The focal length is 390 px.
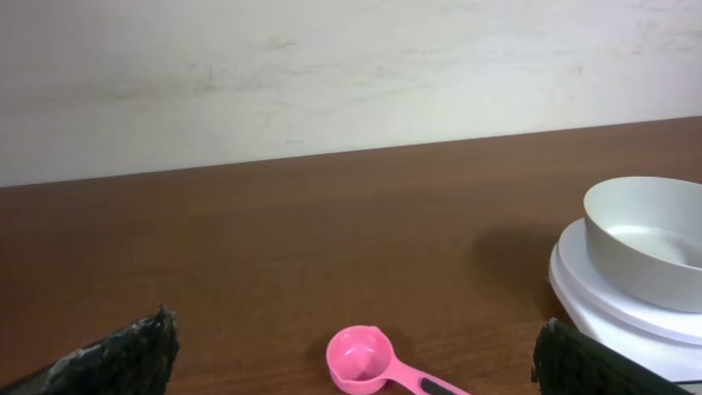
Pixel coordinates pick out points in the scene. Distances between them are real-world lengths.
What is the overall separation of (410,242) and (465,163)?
20.8 cm

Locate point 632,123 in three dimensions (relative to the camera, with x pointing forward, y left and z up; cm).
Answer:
(63.1, -47.5, 12.4)

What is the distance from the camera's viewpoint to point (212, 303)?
1.141 feet

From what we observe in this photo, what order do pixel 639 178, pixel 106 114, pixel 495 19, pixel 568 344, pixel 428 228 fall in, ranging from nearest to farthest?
pixel 568 344 → pixel 639 178 → pixel 428 228 → pixel 495 19 → pixel 106 114

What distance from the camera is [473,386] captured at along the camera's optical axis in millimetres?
256

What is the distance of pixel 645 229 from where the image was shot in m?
0.312

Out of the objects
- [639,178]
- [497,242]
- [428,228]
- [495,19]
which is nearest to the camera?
[639,178]

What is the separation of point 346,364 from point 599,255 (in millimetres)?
198

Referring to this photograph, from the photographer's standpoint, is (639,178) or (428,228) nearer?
(639,178)

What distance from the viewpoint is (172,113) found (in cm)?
58.8

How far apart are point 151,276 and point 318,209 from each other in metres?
0.193

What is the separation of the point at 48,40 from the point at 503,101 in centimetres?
65.9

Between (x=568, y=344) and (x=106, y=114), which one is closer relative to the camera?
(x=568, y=344)

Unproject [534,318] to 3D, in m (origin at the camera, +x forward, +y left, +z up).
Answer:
(0.301, -0.147, -0.097)

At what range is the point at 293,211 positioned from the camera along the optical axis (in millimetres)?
475

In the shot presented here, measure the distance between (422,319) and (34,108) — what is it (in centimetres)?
62.6

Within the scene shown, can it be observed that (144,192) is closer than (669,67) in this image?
Yes

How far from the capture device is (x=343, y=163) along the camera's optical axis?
0.586 m

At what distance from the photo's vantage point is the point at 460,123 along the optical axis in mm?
620

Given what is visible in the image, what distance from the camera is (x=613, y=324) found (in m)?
0.258

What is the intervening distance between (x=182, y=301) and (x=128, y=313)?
4.6 centimetres

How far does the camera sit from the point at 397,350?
0.287 metres

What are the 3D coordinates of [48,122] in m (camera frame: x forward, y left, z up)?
(0.584, 0.452, 0.112)
